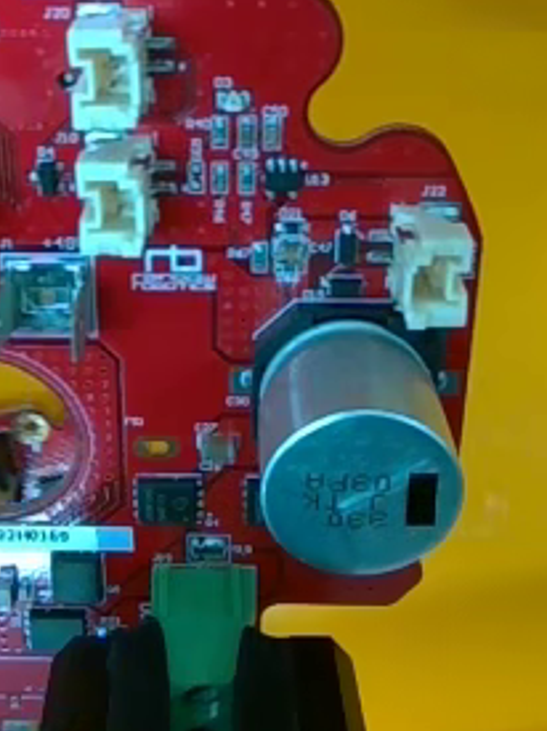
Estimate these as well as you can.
How far away from the viewer does the spot at (73,583) sit? In inches, please. A rough figure will do. Digits only. 5
Let me know the depth of the spot at (481,474). In inches, please. A rough figure will do. Digits only. 8
The spot at (511,280) is less than 9 inches from camera, true? yep
Depth to the spot at (481,721), please. In inches, please. A rough figure will do. Digits only. 9
